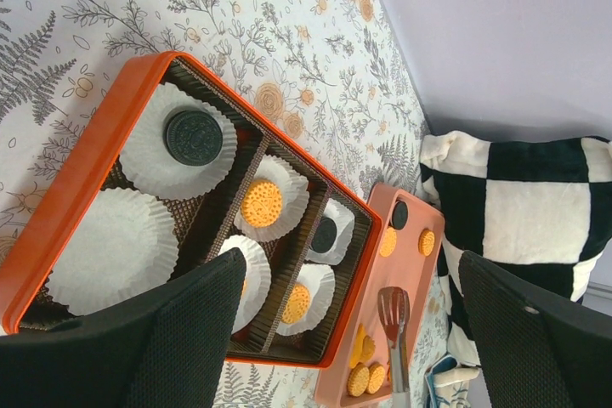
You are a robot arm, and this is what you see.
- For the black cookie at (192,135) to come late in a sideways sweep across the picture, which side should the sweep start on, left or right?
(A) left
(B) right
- (B) right
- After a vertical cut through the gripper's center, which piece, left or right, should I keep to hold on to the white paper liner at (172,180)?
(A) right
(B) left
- (B) left
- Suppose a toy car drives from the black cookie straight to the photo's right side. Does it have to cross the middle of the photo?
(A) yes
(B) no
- (A) yes
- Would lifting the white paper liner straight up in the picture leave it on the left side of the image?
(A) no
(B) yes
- (B) yes
